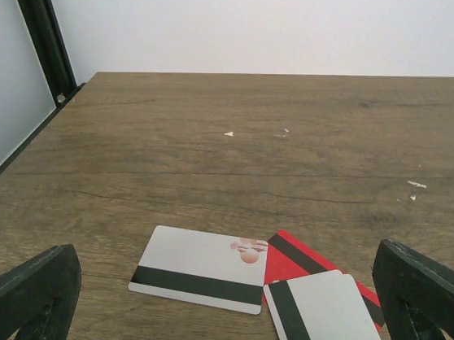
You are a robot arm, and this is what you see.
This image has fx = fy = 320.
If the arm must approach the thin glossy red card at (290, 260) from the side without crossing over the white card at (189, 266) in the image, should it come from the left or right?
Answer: right
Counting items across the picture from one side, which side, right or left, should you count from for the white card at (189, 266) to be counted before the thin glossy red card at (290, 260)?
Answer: left
